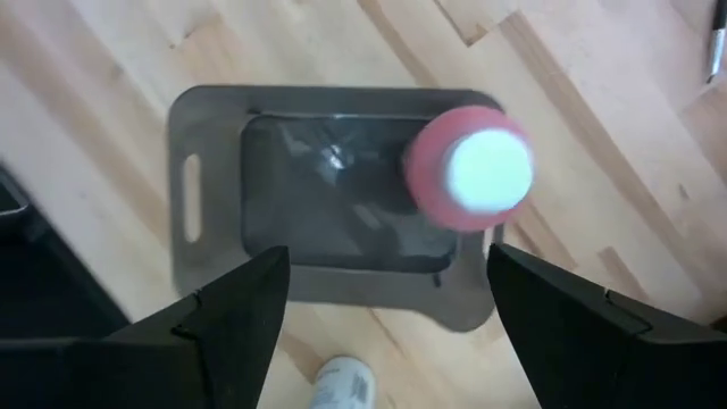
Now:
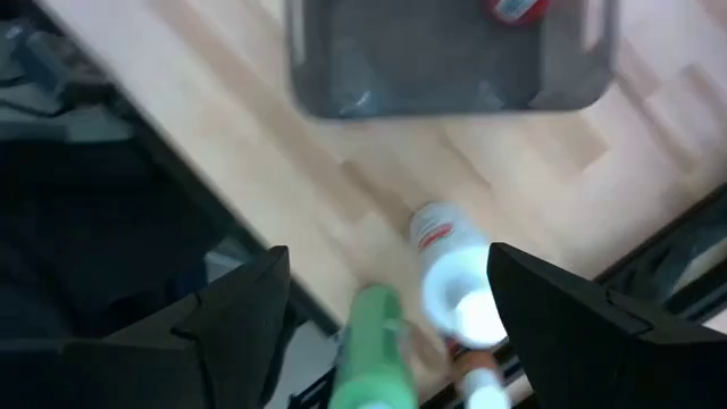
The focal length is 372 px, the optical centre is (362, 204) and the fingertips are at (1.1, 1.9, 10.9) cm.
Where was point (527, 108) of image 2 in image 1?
[438, 279]
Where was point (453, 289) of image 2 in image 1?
out of view
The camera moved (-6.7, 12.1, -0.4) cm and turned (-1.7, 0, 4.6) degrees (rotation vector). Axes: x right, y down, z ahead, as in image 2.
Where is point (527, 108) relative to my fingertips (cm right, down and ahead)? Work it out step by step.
In image 1: (438, 279)
Lens distortion: small
With the camera's turn undone = (438, 279) rotated by (1.7, 0, -4.6) degrees = (443, 261)
Parallax in y = 261 − 108 = 153 px
Pixels from centre = 261 − 204 = 57 px
Depth = (focal length × move down − pixels from centre × move ahead) ÷ parallax = (372 × 12.1 − 57 × (-0.4)) ÷ 153 = (4501.2 − (-22.8)) ÷ 153 = 4524 ÷ 153 = 29.6 cm
Right of the camera = (x − centre x) × depth ÷ focal length = (527 − 362) × 29.6 ÷ 372 = 13.1 cm
Down from the camera = (y − centre y) × depth ÷ focal length = (108 − 204) × 29.6 ÷ 372 = -7.6 cm
Offset = (right, down, depth) − fingertips = (13.1, -7.6, 29.6) − (1.1, 1.9, 10.9) = (12.0, -9.5, 18.7) cm
Is that point where the fingertips would close? no
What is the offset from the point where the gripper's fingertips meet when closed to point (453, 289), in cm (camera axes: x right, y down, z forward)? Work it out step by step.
In image 1: out of view, so can't triangulate
Depth by eye ≈ 17.5 cm
Right of the camera = (x − centre x) × depth ÷ focal length = (453 − 362) × 17.5 ÷ 372 = 4.3 cm
Down from the camera = (y − centre y) × depth ÷ focal length = (289 − 204) × 17.5 ÷ 372 = 4.0 cm
Offset = (right, down, depth) − fingertips = (4.3, 4.0, 17.5) − (1.1, 1.9, 10.9) = (3.2, 2.1, 6.6) cm
Is that point where the fingertips would close? no
